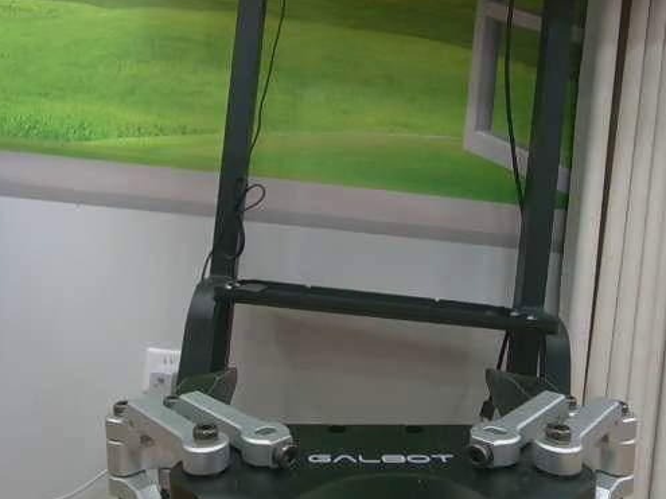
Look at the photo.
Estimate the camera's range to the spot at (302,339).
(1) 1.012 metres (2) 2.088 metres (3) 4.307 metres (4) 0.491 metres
(1)
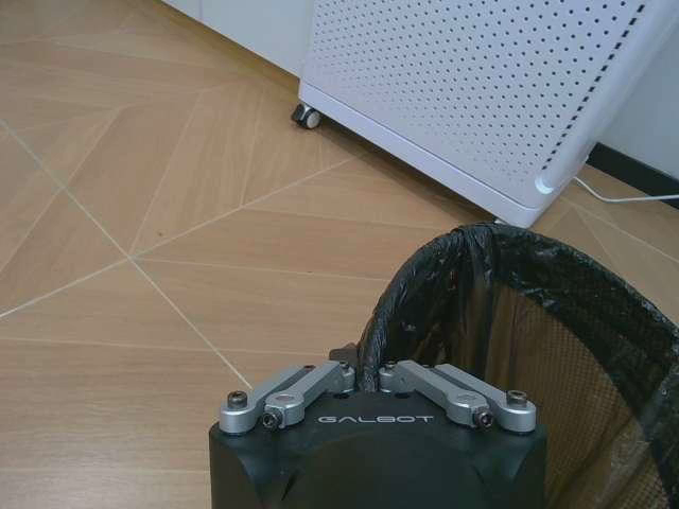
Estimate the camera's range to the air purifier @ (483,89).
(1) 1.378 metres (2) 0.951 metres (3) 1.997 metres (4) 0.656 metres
(4)
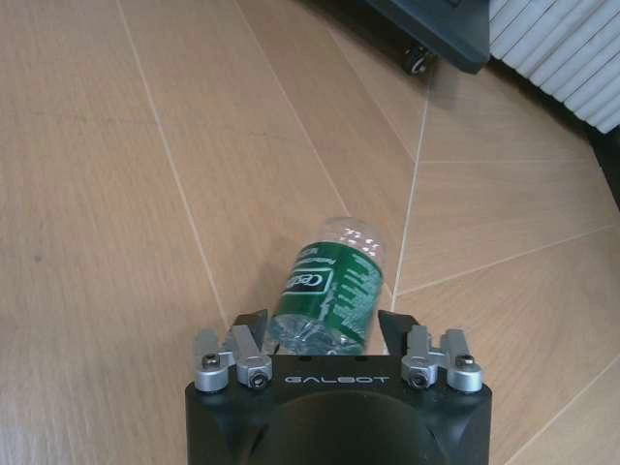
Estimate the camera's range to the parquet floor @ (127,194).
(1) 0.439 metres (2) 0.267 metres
(2)
